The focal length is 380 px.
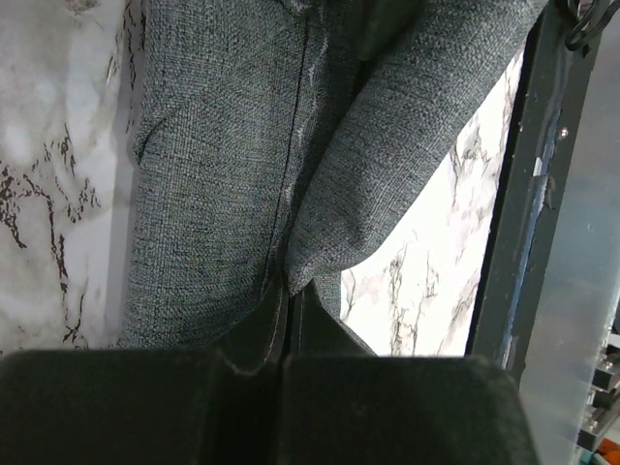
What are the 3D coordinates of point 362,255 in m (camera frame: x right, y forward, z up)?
(0.016, 0.120, -0.006)

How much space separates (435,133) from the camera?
0.363 feet

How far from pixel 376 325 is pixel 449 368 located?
0.190 meters

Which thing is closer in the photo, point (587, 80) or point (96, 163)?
point (96, 163)

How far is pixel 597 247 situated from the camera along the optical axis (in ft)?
1.699

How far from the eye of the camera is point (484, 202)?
277 millimetres

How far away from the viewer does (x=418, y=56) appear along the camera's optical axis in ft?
0.366

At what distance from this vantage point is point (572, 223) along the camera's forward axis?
1.374ft

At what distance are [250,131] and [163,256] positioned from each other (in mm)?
49

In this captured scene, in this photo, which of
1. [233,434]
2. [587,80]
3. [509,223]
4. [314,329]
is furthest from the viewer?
[587,80]

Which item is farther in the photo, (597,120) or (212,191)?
(597,120)

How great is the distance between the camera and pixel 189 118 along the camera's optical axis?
110mm

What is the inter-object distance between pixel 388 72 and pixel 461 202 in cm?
16.0

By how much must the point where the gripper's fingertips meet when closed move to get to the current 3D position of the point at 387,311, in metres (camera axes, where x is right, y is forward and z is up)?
(0.050, 0.071, -0.024)

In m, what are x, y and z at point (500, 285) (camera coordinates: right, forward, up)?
(0.163, 0.327, -0.042)

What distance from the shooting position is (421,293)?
0.797 feet

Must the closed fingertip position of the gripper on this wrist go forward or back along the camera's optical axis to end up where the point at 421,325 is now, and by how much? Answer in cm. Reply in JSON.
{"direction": "forward", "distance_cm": 10.2}

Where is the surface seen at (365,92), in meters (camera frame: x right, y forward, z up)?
(0.017, 0.123, 0.047)

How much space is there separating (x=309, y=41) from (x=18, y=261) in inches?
4.47

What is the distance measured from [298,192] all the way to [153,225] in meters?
0.055

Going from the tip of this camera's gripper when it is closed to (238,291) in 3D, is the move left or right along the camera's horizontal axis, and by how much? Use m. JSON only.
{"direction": "left", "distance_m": 0.020}

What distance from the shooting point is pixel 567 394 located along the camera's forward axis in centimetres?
57.2

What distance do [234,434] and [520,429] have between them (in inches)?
1.45

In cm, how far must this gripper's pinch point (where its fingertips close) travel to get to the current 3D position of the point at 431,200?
12.0

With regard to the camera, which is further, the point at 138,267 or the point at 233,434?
the point at 138,267

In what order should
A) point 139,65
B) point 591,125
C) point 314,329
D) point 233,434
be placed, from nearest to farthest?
point 233,434 → point 314,329 → point 139,65 → point 591,125

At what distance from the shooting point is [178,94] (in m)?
0.107
